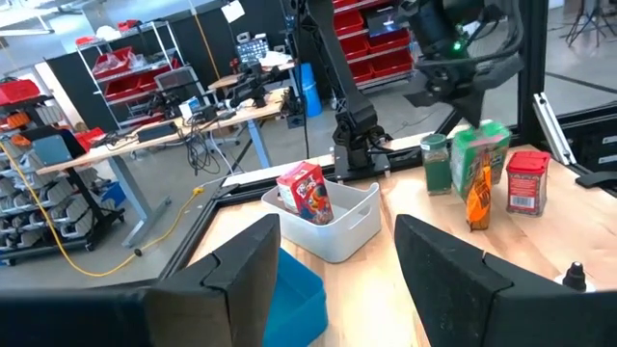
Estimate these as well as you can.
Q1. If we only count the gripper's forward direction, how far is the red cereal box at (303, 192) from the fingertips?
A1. Approx. 39.5 cm.

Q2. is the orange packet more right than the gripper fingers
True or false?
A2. True.

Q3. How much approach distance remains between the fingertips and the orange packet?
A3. Approx. 31.9 cm.

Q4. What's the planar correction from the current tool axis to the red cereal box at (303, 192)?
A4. 2.5 cm left, 15.1 cm down.

